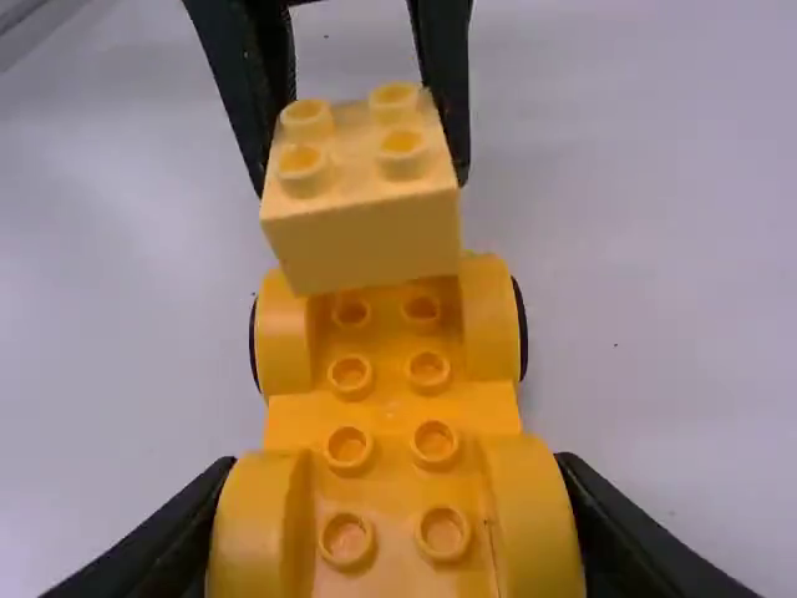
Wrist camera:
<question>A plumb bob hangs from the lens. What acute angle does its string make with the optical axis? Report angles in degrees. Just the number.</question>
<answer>42</answer>
